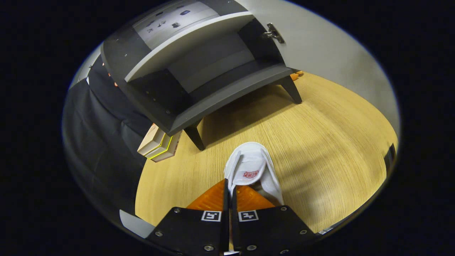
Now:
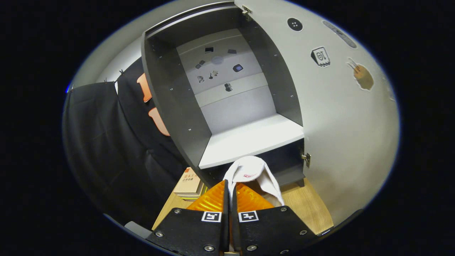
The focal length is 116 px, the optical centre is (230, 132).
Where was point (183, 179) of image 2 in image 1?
[148, 132]
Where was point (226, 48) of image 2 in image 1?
out of view
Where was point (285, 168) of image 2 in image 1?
[258, 71]
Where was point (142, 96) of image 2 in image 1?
[109, 72]
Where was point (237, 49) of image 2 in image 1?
out of view
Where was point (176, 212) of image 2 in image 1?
on the gripper
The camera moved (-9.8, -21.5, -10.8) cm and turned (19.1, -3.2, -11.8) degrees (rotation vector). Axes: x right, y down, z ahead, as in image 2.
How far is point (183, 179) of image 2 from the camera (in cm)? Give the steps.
Same point in image 1: (148, 132)
Lens distortion: too large to triangulate
Depth by eye ≈ 54.3 cm
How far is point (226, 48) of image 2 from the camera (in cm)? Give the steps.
Same point in image 1: out of view, so can't triangulate
Depth by eye ≈ 37.9 cm
